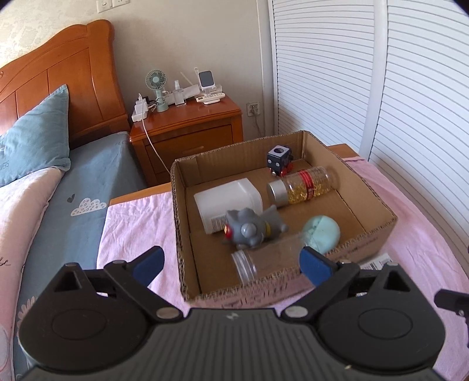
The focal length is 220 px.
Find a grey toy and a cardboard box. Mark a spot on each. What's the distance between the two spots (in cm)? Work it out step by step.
Grey toy: pixel (246, 229), depth ≈ 23.6 cm
Cardboard box: pixel (210, 283), depth ≈ 24.8 cm
Gap across the image ≈ 8.1 cm
Depth gap = 24.8 - 23.6 = 1.2 cm
Total distance = √(gap across the image² + depth gap²) = √(8.1² + 1.2²) = 8.2 cm
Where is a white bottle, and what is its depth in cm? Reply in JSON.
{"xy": [179, 101], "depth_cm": 96.4}
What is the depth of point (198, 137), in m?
0.879
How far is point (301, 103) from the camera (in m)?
0.984
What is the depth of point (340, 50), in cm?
56.3
